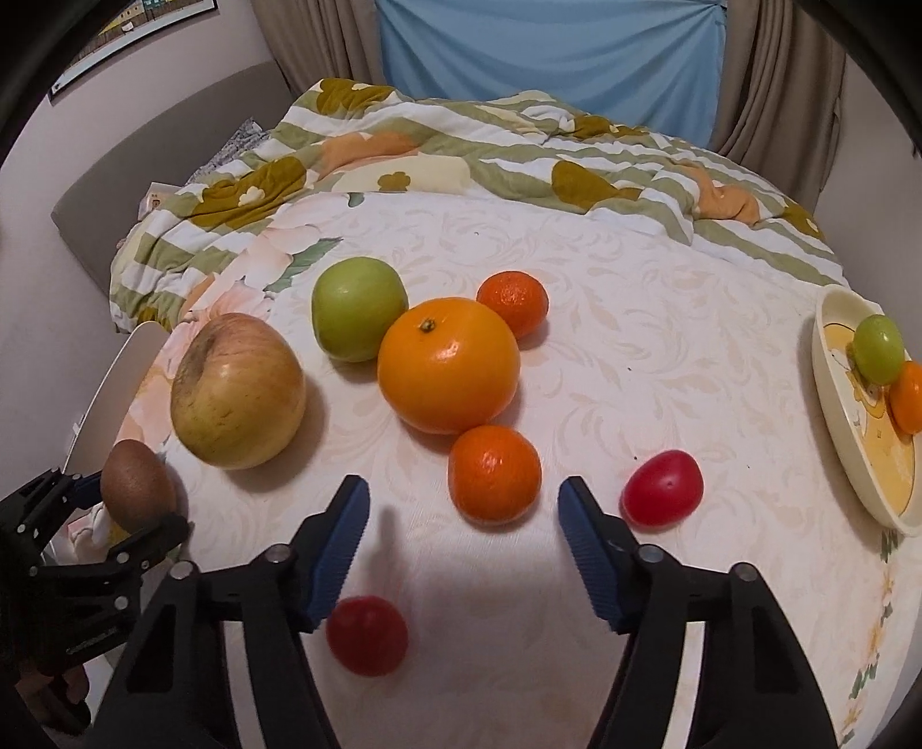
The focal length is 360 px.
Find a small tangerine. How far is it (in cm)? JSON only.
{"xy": [494, 476], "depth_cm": 11.7}
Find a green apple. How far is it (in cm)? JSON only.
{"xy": [359, 307], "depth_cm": 15.0}
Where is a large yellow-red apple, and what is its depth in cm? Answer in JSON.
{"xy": [238, 391], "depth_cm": 11.8}
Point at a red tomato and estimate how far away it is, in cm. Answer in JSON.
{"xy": [663, 487], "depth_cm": 11.5}
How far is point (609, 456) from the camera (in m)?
0.146
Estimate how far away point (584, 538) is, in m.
0.090
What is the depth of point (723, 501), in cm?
12.6
